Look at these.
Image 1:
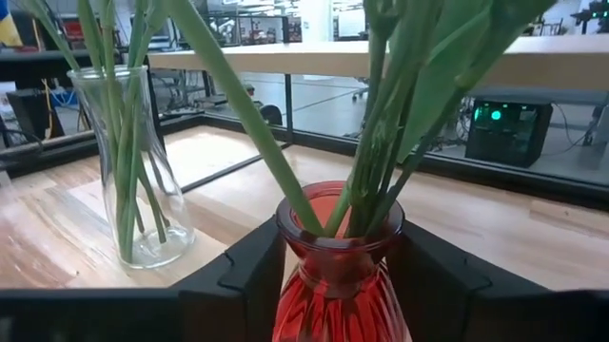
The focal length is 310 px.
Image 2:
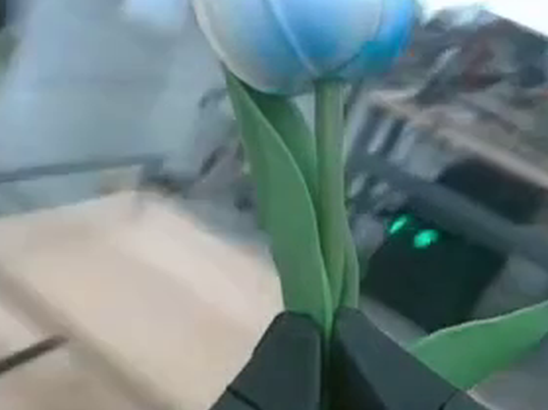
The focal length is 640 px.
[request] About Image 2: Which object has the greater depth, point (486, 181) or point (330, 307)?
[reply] Point (486, 181)
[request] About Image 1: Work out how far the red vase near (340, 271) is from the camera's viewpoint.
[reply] Approximately 85 millimeters
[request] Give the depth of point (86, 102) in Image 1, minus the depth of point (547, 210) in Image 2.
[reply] -2750 millimeters
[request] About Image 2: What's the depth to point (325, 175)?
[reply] Approximately 125 millimeters
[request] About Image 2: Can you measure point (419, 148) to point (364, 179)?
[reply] Approximately 334 millimeters
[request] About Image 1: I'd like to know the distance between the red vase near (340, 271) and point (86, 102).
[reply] Approximately 202 millimeters
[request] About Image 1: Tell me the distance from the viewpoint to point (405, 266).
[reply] Approximately 87 millimeters
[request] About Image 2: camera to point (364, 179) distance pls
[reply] Approximately 3142 millimeters
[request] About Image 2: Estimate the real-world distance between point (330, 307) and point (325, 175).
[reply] Approximately 26 millimeters
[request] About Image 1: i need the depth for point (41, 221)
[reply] Approximately 304 millimeters
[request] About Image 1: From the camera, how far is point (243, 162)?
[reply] Approximately 421 millimeters
